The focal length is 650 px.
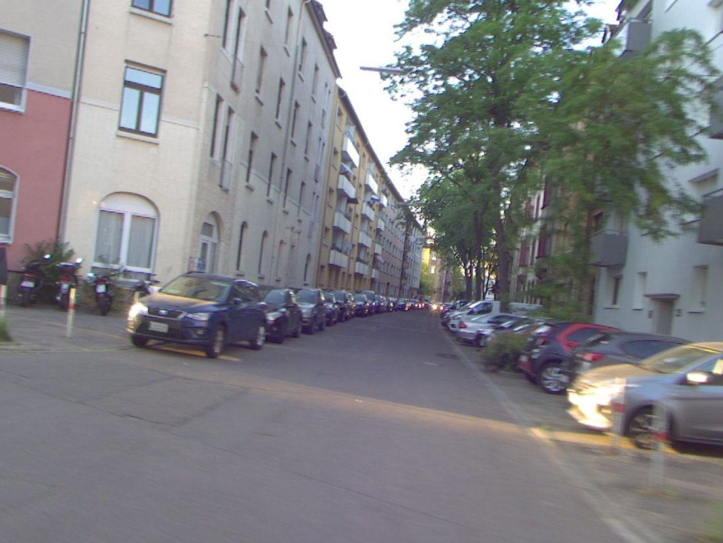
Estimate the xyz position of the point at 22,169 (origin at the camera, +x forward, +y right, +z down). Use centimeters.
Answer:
(1808, -936, -269)

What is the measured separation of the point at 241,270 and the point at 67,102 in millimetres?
10622

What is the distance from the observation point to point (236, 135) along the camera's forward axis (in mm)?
24050

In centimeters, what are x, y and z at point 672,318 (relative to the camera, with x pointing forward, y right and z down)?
(2245, 1090, 161)

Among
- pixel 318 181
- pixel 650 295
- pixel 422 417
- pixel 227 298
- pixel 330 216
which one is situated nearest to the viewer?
pixel 422 417

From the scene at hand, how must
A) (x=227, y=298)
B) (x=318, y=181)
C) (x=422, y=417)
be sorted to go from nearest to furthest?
1. (x=422, y=417)
2. (x=227, y=298)
3. (x=318, y=181)

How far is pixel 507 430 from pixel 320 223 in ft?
120

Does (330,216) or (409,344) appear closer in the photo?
(409,344)

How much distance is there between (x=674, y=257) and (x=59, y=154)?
19544mm

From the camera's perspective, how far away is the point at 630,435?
842 cm

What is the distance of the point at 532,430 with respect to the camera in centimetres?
923

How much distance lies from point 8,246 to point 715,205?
19101mm

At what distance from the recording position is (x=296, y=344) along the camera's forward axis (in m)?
18.1

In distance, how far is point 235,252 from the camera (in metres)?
25.6

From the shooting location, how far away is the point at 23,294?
16.3m

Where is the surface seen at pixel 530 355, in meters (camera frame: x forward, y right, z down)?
(13.64, 3.60, 1.73)

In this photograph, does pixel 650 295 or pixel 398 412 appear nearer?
pixel 398 412

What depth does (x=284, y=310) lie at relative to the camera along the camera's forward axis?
17138 millimetres

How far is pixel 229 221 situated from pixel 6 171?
790 centimetres

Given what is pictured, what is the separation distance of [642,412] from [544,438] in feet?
4.29

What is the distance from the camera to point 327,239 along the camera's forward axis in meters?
47.8

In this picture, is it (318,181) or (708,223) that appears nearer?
(708,223)

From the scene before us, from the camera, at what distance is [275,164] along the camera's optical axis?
103 feet
